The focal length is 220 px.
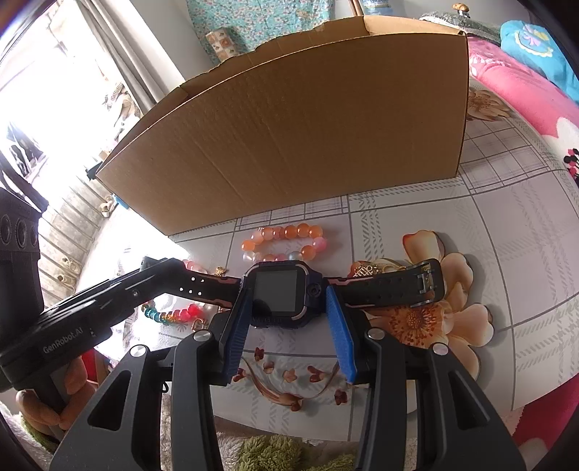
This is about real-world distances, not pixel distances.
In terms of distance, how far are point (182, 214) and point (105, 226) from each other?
2.270 metres

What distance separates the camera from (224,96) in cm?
9.7

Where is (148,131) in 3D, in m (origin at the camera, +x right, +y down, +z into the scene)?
(-0.090, -0.070, 0.112)

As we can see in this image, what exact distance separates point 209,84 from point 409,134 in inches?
11.77

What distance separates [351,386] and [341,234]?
99mm

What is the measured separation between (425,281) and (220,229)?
0.173 m

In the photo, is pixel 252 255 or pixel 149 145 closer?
pixel 149 145

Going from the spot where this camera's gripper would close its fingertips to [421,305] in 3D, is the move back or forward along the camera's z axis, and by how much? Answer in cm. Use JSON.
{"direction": "back", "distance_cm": 2.4}

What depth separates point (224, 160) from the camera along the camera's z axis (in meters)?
0.139

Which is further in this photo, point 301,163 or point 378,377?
point 301,163

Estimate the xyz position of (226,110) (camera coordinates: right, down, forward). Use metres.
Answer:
(-0.033, -0.071, 0.105)

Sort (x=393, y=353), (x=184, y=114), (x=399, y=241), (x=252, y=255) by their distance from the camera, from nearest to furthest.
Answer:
(x=393, y=353) < (x=184, y=114) < (x=399, y=241) < (x=252, y=255)

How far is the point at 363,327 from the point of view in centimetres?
8.2

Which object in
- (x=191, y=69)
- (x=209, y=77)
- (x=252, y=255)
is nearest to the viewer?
(x=252, y=255)

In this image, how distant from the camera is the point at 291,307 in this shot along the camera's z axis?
0.121m

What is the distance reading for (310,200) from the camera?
6.88 inches

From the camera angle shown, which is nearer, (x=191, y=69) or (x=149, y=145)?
(x=149, y=145)

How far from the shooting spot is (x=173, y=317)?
0.161 metres

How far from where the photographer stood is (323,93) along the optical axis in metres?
0.096

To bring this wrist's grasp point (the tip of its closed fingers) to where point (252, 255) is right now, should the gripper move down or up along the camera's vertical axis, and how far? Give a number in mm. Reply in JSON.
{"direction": "up", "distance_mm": 24}

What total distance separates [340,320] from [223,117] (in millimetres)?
121

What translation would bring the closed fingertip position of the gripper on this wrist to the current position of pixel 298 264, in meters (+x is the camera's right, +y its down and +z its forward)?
(0.005, -0.021, 0.005)

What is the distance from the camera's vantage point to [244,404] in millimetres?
111

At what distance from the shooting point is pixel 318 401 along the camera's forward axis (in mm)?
99

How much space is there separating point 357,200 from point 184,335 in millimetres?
173

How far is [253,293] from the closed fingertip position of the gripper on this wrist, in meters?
0.022

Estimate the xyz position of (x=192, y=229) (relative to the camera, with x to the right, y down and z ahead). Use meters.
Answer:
(-0.100, -0.010, 0.219)
